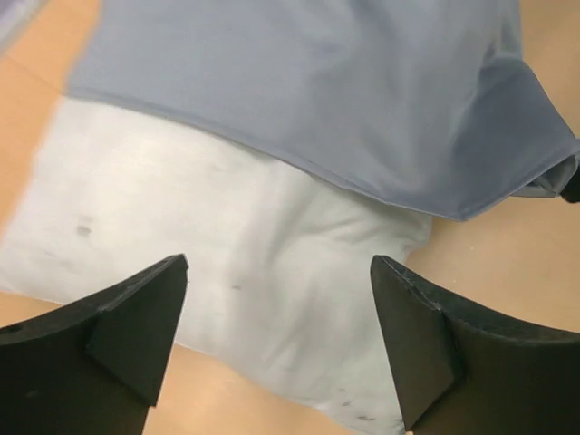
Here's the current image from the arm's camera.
depth order point 459,322 vs point 1,219 - farther: Point 1,219
point 442,316 depth estimate: 8 cm
point 71,42 distance to camera: 41 cm
point 6,163 z distance from camera: 39 cm
distant one of point 29,18, point 119,415: Point 29,18
dist point 71,42 to point 6,163: 16 cm
point 119,415 → point 442,316 length: 9 cm
